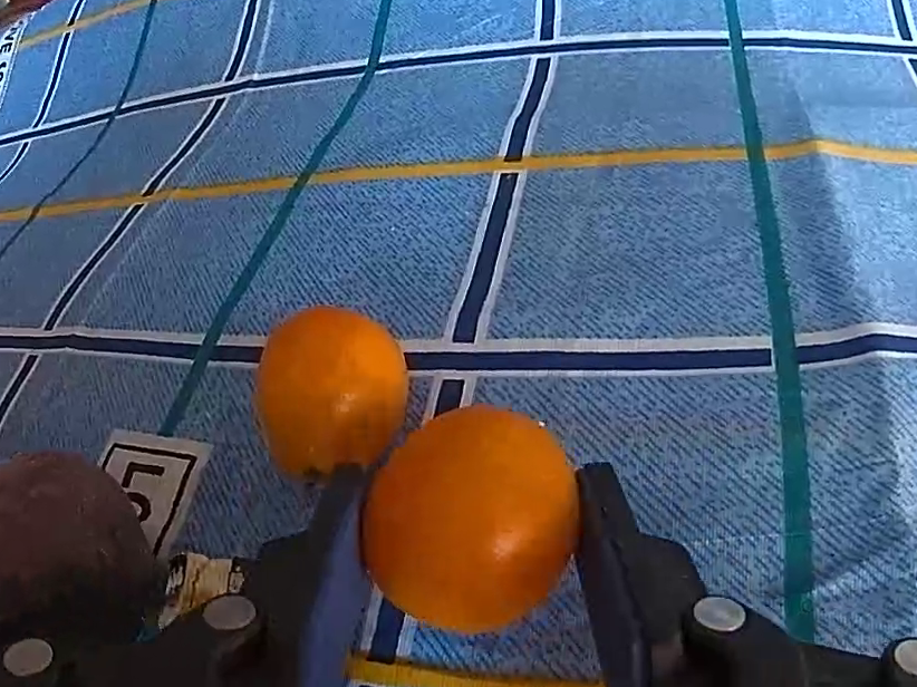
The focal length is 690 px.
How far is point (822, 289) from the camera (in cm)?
15.5
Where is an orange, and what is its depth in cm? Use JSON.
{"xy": [467, 531], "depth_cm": 10.2}
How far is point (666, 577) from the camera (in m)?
0.085
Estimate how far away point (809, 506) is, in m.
0.119
